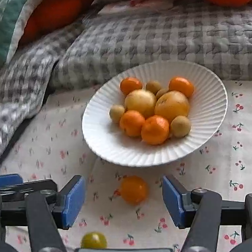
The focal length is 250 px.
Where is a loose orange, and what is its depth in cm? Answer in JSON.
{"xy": [134, 189], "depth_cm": 28.8}
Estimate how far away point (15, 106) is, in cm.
48.0
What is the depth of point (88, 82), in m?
0.50
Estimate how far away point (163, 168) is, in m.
0.32
